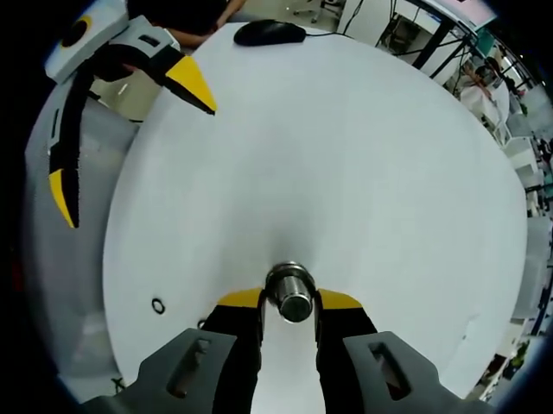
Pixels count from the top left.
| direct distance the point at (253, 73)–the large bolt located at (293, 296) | 9.5 inches |
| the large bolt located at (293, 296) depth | 3.5 inches |
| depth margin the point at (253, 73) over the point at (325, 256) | 1.0 inches |
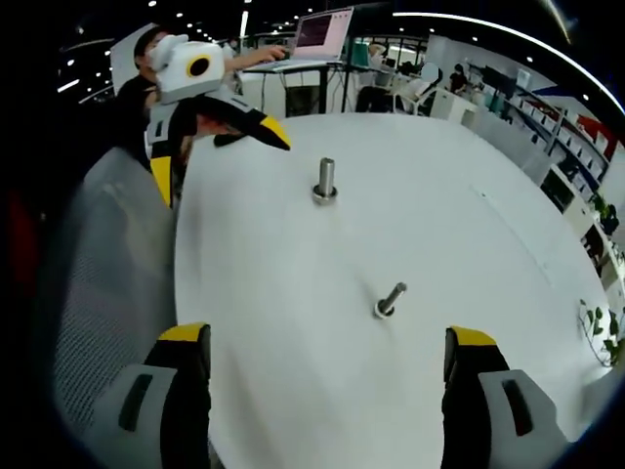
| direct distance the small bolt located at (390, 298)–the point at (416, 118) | 32.2 inches |
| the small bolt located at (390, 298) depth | 6.8 inches |
